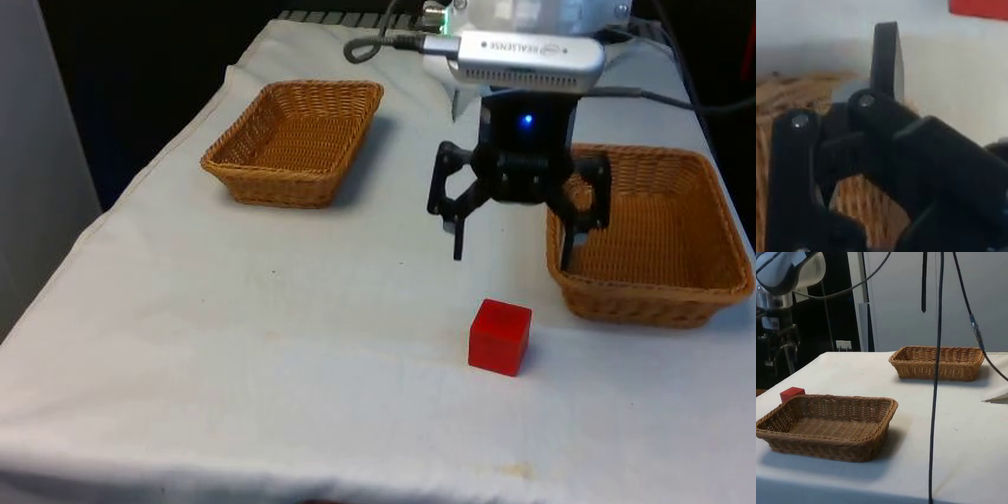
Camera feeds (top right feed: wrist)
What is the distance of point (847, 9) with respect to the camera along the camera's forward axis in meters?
0.378

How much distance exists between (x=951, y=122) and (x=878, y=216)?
73 millimetres

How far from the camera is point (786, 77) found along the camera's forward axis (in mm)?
398

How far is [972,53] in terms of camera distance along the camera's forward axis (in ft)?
1.278

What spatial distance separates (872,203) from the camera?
1.422 feet

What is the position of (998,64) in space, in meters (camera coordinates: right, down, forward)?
(0.061, -0.032, 0.392)

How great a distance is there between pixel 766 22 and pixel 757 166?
0.277ft

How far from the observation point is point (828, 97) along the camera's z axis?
0.334 m

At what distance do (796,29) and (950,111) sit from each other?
9.4cm

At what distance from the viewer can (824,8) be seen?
37.8 cm

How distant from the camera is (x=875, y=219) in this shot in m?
0.440

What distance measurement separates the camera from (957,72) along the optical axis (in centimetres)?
39.6

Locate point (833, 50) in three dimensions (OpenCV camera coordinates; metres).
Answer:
(-0.025, -0.039, 0.391)

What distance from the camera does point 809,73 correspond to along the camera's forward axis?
39.9 centimetres

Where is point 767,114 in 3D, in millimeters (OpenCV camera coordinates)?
(-50, -5, 338)

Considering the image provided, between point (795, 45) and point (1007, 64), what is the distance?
0.111 meters
